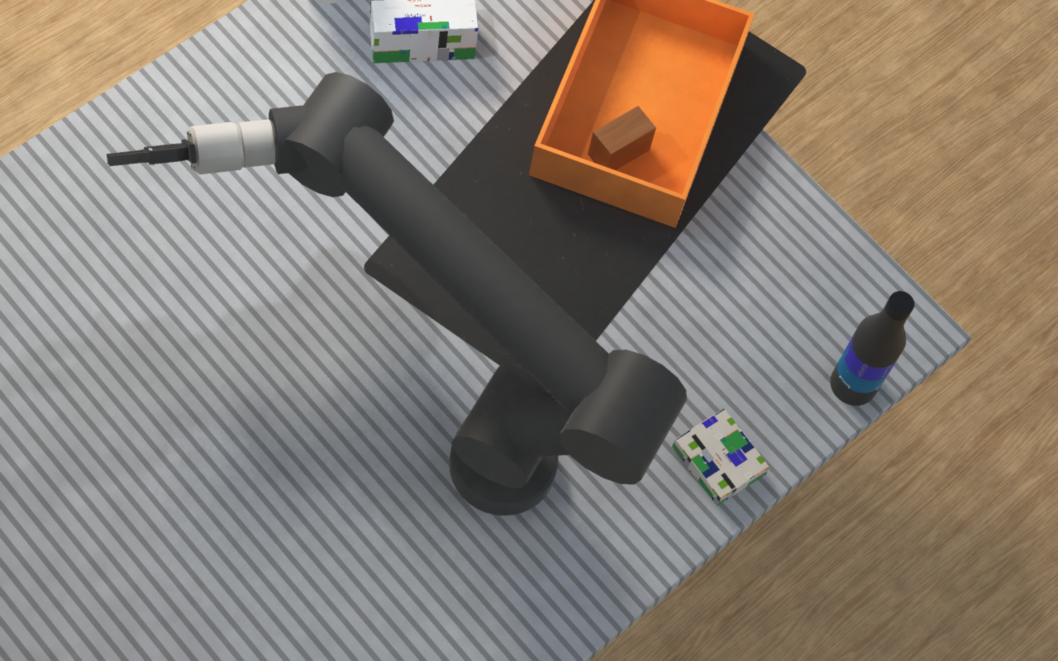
What is the distance between the camera and the box at pixel (720, 457) in m? Answer: 2.45
What is the distance between the camera and the bottle at pixel (872, 352) in m? Answer: 2.39
What is the distance between the camera and the spot at pixel (917, 49) in m? Answer: 3.58
What is the distance between the camera and the block at pixel (621, 140) in m? Answer: 2.58
What is the distance between the camera and the spot at pixel (689, 308) in m? Answer: 2.56
